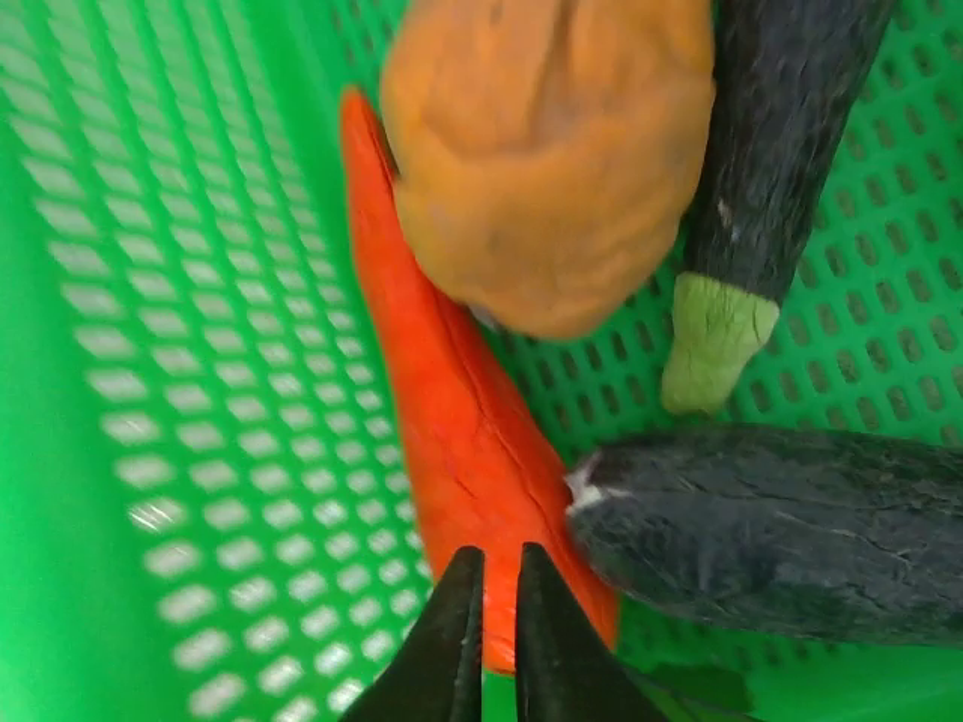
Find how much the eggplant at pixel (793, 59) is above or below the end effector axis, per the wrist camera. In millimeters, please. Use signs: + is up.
+76
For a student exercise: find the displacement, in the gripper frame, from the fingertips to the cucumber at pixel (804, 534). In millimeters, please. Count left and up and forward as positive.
[-53, +1, +9]
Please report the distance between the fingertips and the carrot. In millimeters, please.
28
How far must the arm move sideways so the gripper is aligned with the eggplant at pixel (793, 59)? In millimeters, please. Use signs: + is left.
-53
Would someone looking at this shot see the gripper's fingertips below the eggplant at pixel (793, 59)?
yes
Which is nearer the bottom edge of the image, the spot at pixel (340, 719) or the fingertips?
the spot at pixel (340, 719)
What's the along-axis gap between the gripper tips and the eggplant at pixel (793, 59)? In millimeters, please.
50
